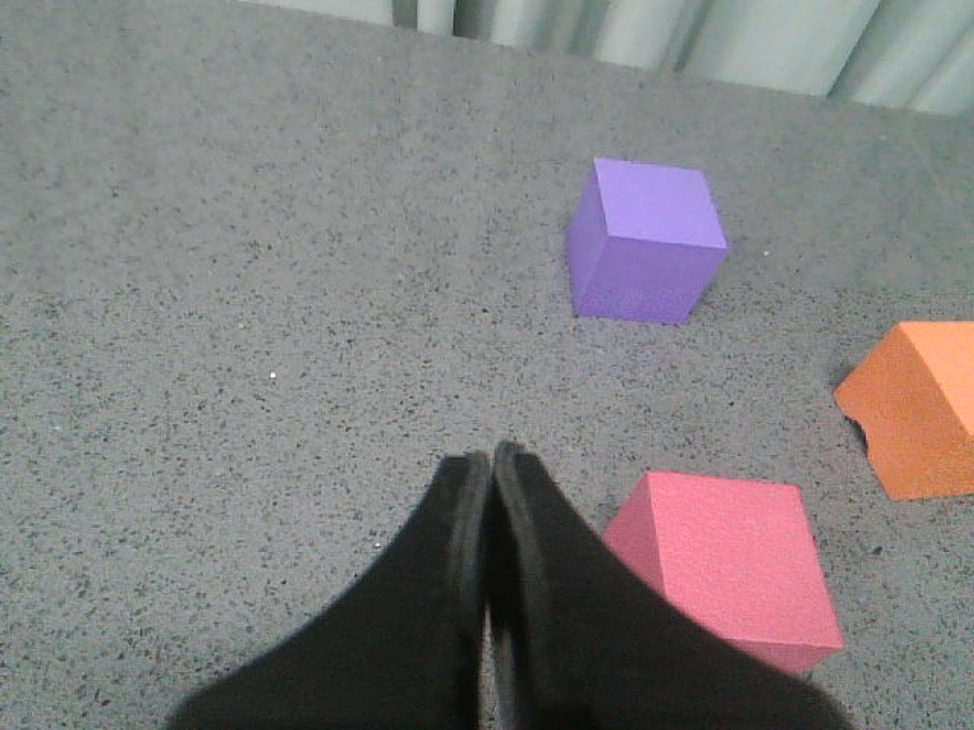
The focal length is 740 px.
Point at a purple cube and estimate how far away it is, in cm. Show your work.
Location: (647, 244)
Endpoints: (640, 320), (654, 164)
Size in pixels = sqrt((654 - 640)^2 + (320 - 164)^2) = 157 px
Physical size: about 8.2 cm
Distance from the camera = focal length * physical size / size in pixels = 740 * 8.2 / 157 = 38.6 cm
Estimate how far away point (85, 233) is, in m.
0.38
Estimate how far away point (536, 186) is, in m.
0.46
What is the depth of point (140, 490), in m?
0.30
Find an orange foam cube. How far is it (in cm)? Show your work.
Location: (907, 394)
Endpoints: (904, 323), (904, 498)
Size in pixels = 498 - 323 = 175 px
Physical size: about 8.1 cm
Distance from the camera = focal length * physical size / size in pixels = 740 * 8.1 / 175 = 34.3 cm
